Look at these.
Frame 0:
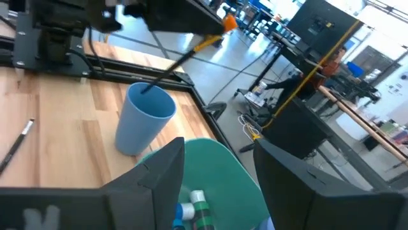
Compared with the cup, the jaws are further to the right in the image.
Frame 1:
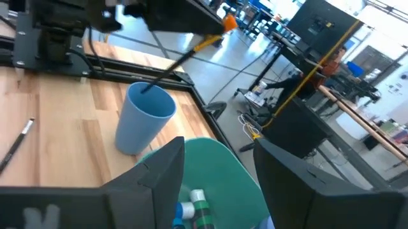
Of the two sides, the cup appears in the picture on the left.
